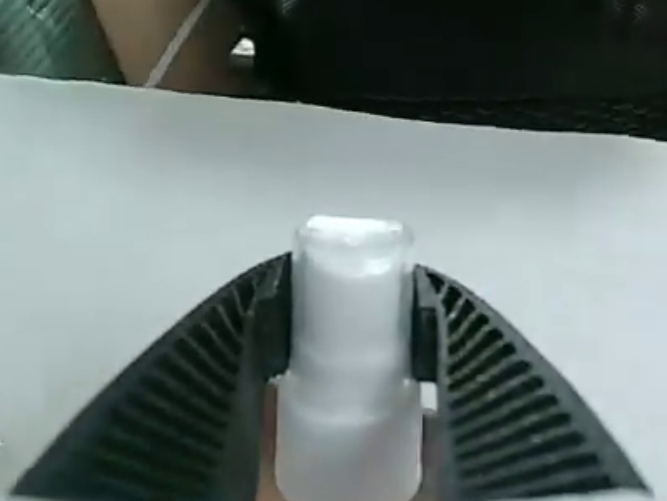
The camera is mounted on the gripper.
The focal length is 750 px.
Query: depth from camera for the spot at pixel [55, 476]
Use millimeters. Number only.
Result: 86
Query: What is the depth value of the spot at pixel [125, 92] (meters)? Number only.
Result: 0.610
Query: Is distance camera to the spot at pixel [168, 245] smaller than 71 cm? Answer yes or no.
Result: Yes.
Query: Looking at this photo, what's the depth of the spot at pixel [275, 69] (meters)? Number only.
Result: 0.747
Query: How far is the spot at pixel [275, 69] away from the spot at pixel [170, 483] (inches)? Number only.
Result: 27.3
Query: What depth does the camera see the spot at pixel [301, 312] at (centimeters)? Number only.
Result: 13.5
